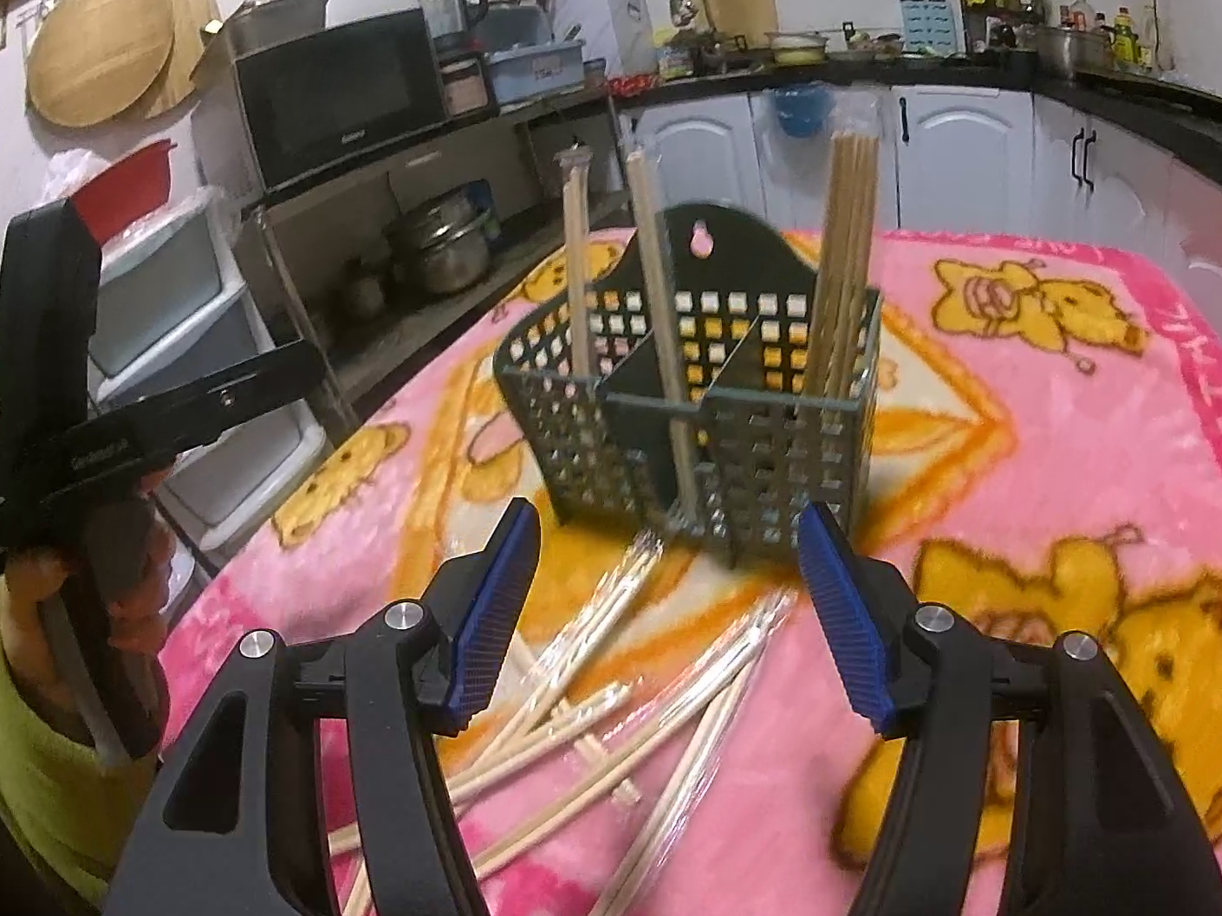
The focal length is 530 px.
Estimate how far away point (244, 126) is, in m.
0.601
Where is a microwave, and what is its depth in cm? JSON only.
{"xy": [295, 113], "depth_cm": 65.8}
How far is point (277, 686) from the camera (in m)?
0.052
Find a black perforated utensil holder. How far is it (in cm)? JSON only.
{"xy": [776, 451], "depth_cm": 21.0}
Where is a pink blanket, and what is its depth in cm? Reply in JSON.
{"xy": [1075, 458], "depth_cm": 25.5}
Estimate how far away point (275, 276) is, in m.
0.691
